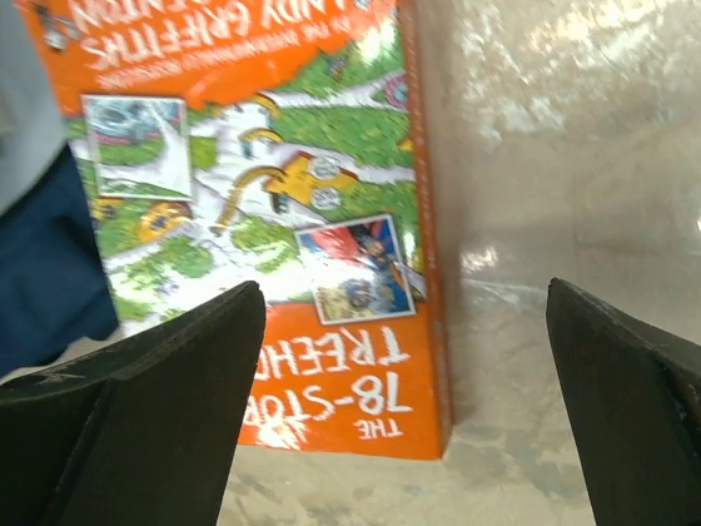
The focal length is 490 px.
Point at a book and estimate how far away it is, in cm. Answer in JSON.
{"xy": [235, 74], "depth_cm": 17.6}
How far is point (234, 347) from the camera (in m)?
0.123
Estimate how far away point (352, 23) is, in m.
0.164
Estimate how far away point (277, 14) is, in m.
0.167
